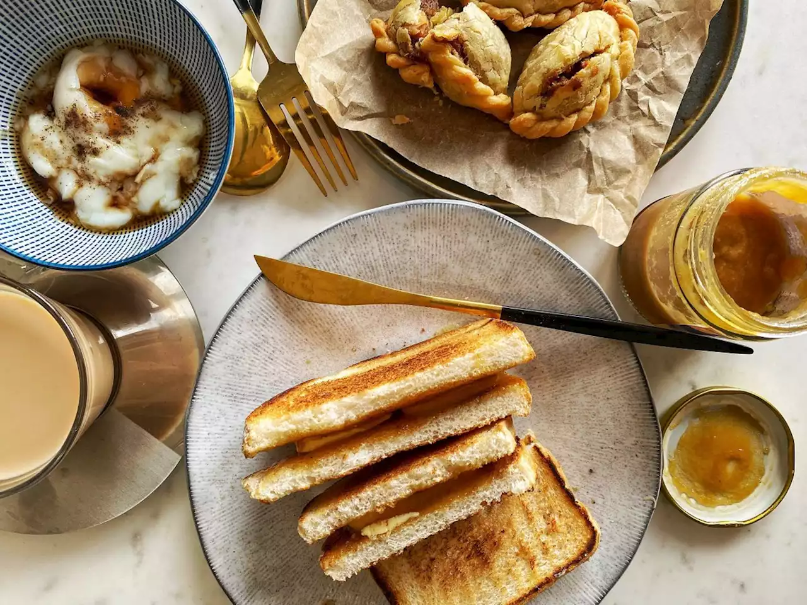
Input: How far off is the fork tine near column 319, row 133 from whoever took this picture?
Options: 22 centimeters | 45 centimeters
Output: 45 centimeters
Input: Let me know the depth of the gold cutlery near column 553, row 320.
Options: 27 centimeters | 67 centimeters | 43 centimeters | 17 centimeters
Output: 43 centimeters
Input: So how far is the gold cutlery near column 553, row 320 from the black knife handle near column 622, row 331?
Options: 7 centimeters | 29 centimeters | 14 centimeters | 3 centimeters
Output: 3 centimeters
